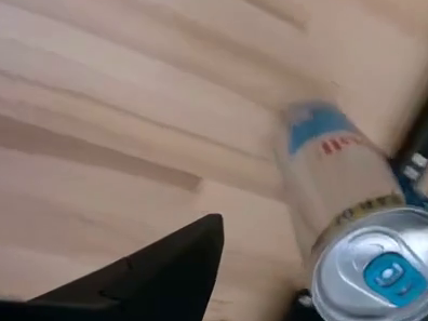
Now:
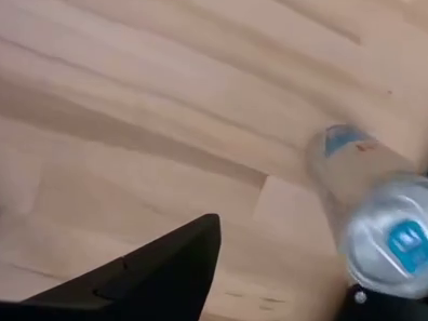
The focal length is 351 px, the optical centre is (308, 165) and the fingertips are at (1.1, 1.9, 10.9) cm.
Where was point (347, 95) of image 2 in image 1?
[290, 89]
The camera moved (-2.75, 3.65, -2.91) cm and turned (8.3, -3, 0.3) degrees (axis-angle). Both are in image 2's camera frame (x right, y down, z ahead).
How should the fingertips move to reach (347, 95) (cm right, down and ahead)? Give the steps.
Match in image 1: (290, 89)
Lens distortion: small
With the camera's turn undone = (290, 89) rotated by (-8.3, 3, -0.3) degrees = (308, 141)
Shift in y = 141 - 95 = 46 px
Pixels from centre = 141 - 165 = -24 px
Depth = (focal length * move down - pixels from centre * move ahead) / shift = (351 * 3.65 - (-24) * (-2.91)) / 46 = (1281.15 - 69.84) / 46 = 1211.31 / 46 = 26.3 cm
Right of the camera = (x - centre x) * depth / focal length = (347 - 308) * 26.3 / 351 = 2.9 cm
Down from the camera = (y - centre y) * depth / focal length = (95 - 165) * 26.3 / 351 = -5.2 cm
Offset = (right, down, depth) - fingertips = (2.9, -5.2, 26.3) - (1.1, 1.9, 10.9) = (1.8, -7.1, 15.4) cm
Between the fingers? no
